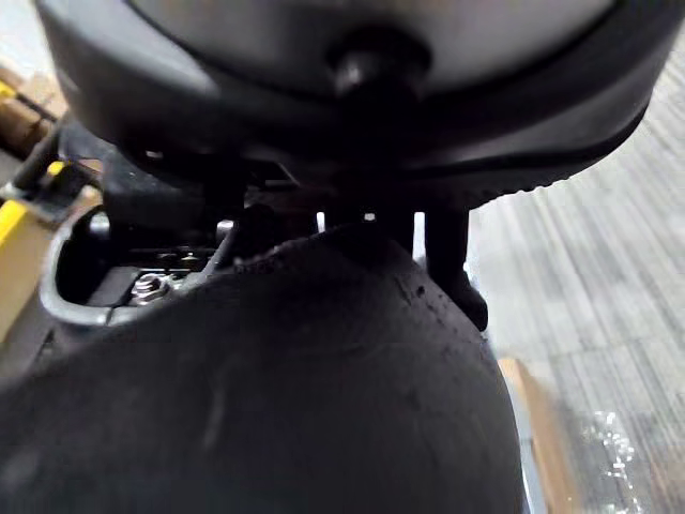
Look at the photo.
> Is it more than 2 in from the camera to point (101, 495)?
no
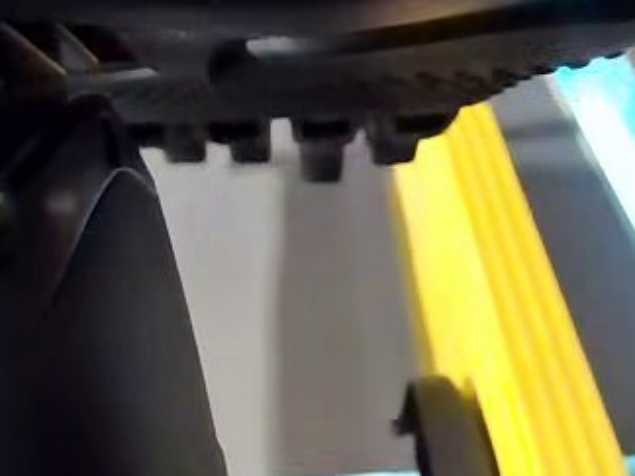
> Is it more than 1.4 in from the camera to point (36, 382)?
yes
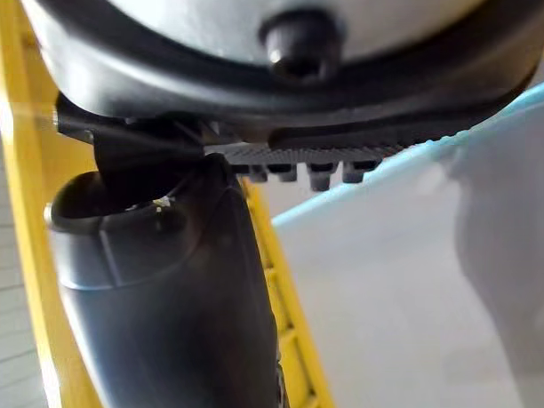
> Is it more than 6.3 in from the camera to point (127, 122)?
no
